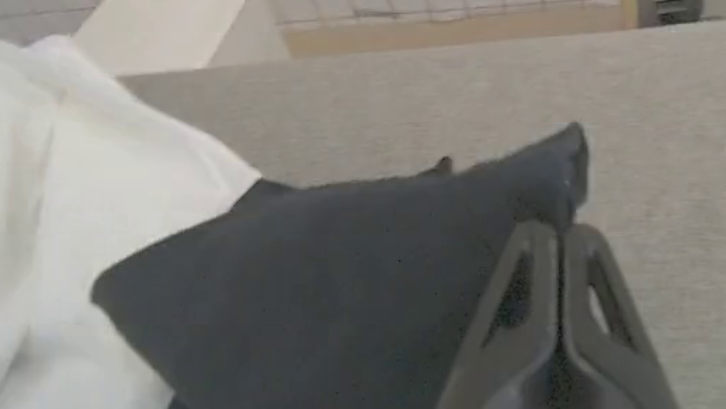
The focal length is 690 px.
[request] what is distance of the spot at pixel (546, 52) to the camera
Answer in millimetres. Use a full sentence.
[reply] In this image, the depth of the spot at pixel (546, 52) is roughly 331 mm.
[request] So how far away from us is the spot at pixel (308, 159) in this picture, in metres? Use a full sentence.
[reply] The depth of the spot at pixel (308, 159) is 0.314 m.
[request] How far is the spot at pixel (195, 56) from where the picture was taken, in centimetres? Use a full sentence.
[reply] The spot at pixel (195, 56) appears at a camera distance of 83.1 cm.
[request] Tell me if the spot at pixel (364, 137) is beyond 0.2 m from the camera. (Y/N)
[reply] Y
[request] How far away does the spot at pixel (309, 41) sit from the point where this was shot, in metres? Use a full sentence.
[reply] The camera sees the spot at pixel (309, 41) at a depth of 0.958 m.
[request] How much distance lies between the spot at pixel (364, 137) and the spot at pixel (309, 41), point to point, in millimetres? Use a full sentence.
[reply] The real-world distance between the spot at pixel (364, 137) and the spot at pixel (309, 41) is approximately 674 mm.
